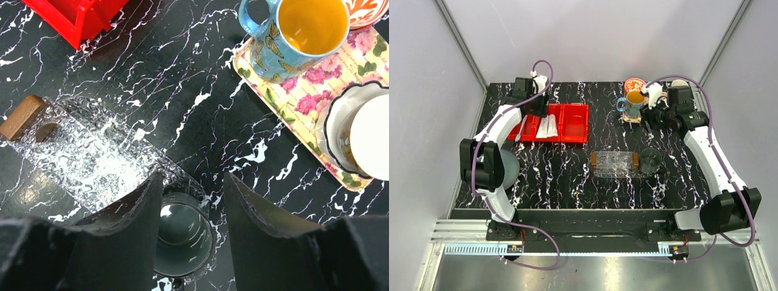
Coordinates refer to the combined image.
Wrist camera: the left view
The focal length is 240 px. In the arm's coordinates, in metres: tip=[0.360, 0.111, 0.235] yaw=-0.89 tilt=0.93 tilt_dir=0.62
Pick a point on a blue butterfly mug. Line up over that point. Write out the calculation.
Blue butterfly mug: pixel (292, 31)
Going straight down, the gripper lands at: (184, 168)
Error right in the image ≈ 0.149 m
Error up in the image ≈ 0.190 m
Image right, in the arm's axes = (cos(yaw), sin(yaw)) = (cos(-0.89), sin(-0.89)) = (0.629, -0.777)
Image up, in the arm's axes = (-sin(yaw), cos(yaw)) = (0.777, 0.629)
Move = error right × image right + error up × image up = 0.149 × (0.629, -0.777) + 0.190 × (0.777, 0.629) = (0.241, 0.004) m
Goal = tip + move = (0.360, 0.111) + (0.241, 0.004) = (0.601, 0.115) m
Length of the move = √(0.241² + 0.004²) = 0.241 m
Lined up before the move (within 0.02 m)? 0.241 ≥ 0.02, so no
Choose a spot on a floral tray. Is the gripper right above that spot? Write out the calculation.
Floral tray: pixel (298, 103)
Going straight down, the gripper lands at: (184, 168)
Error right in the image ≈ 0.181 m
Error up in the image ≈ 0.102 m
Image right, in the arm's axes = (cos(yaw), sin(yaw)) = (cos(-0.89), sin(-0.89)) = (0.629, -0.777)
Image up, in the arm's axes = (-sin(yaw), cos(yaw)) = (0.777, 0.629)
Move = error right × image right + error up × image up = 0.181 × (0.629, -0.777) + 0.102 × (0.777, 0.629) = (0.193, -0.076) m
Goal = tip + move = (0.360, 0.111) + (0.193, -0.076) = (0.553, 0.035) m
Length of the move = √(0.193² + (-0.076)²) = 0.207 m
Lined up (within 0.02 m)? 0.207 ≥ 0.02, so no
